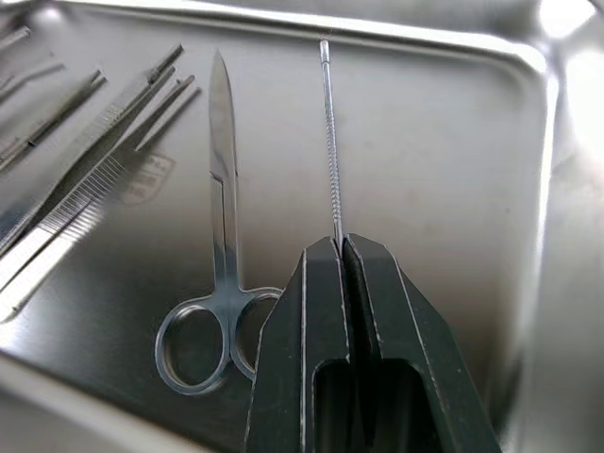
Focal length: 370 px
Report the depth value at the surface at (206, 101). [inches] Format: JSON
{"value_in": 6.5}
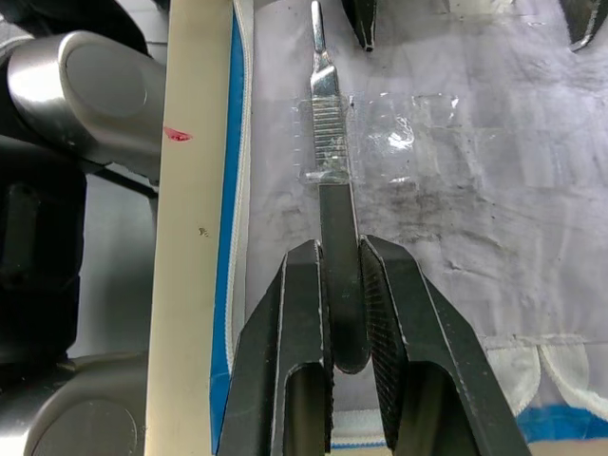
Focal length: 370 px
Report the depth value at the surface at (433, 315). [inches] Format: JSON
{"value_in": 2.6}
